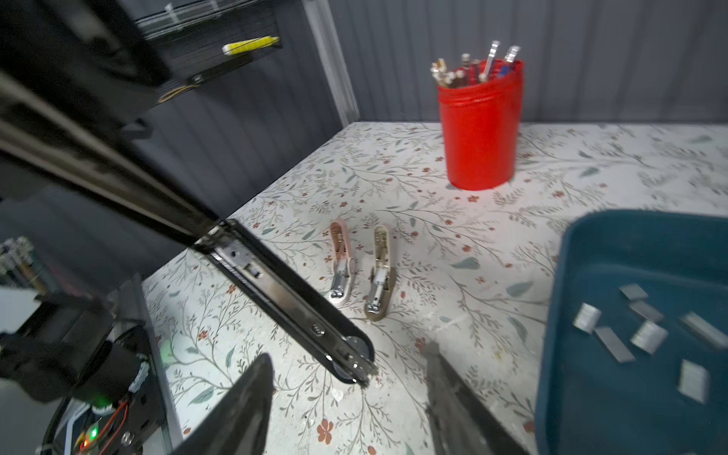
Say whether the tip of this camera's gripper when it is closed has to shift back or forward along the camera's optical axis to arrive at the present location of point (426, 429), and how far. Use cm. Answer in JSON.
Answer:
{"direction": "forward", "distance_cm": 12.7}

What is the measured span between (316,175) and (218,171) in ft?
0.833

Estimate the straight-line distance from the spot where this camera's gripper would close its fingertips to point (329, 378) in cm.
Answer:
21.7

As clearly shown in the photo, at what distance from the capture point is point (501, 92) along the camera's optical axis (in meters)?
0.328

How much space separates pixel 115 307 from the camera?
20.31 inches

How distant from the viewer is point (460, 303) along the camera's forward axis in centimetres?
29.2

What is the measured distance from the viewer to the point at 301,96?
767mm

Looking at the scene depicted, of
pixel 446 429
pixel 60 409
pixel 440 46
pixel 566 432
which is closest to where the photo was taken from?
pixel 446 429

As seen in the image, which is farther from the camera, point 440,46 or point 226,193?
point 226,193

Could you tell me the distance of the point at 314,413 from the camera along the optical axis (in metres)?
0.259

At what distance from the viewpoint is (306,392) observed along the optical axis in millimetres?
276

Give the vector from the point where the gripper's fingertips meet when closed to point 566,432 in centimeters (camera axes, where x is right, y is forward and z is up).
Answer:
(16.3, 9.6, -9.7)

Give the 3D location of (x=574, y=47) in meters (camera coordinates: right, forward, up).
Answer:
(0.383, 0.433, 0.277)

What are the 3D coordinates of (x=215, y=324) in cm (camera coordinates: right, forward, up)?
(-20.8, 39.2, -14.9)

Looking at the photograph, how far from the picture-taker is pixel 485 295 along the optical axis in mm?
289

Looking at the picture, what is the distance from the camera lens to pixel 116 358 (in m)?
0.332

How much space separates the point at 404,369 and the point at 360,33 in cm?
76.3

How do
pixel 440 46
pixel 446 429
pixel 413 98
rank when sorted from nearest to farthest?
pixel 446 429 → pixel 440 46 → pixel 413 98

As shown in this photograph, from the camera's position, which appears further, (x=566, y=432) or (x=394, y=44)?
(x=394, y=44)

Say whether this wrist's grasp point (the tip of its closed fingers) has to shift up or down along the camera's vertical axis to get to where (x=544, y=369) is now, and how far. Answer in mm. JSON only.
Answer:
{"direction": "down", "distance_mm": 42}

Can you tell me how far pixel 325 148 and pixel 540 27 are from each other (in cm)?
53.5

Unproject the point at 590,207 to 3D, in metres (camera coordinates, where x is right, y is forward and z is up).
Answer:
(0.306, 0.324, 0.017)

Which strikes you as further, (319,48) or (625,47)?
(319,48)

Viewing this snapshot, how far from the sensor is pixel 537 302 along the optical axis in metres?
0.265

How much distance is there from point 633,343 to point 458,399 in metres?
0.254

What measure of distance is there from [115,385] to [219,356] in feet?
0.413

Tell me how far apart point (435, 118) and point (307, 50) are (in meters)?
0.415
